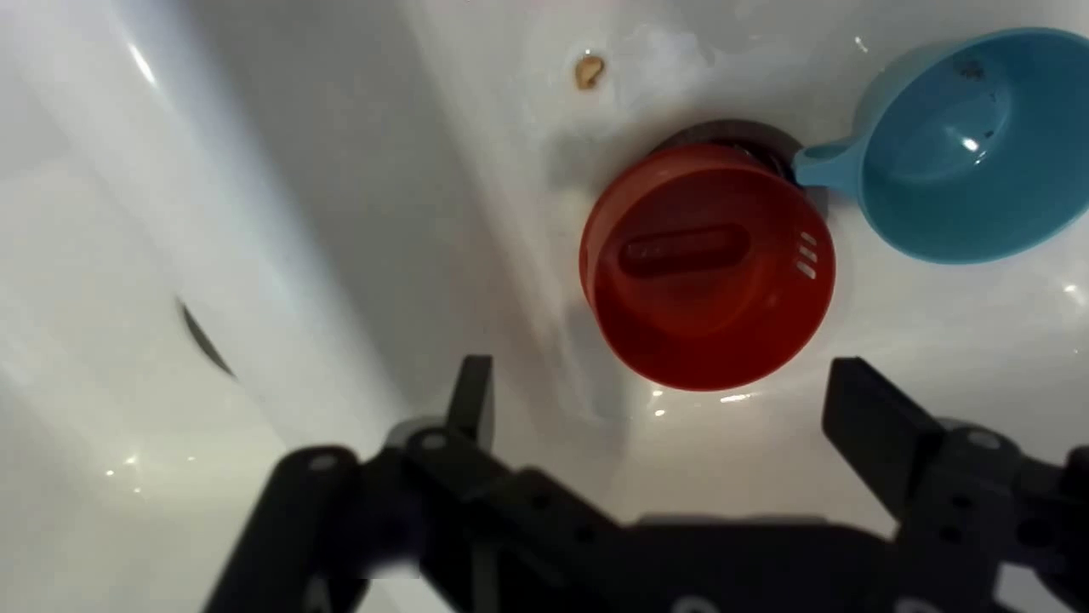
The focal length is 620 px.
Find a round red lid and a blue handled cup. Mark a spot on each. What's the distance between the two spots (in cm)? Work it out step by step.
Round red lid: at (707, 282), depth ≈ 35.9 cm
Blue handled cup: at (978, 154), depth ≈ 30.0 cm
Gap in the image plane ≈ 12.9 cm
Depth gap = 35.9 − 30.0 = 5.9 cm
Distance = √(gap in the image plane² + depth gap²) = √(12.9² + 5.9²) = 14.2 cm
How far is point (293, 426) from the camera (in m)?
0.236
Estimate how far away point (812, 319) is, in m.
0.323
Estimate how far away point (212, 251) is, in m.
0.199
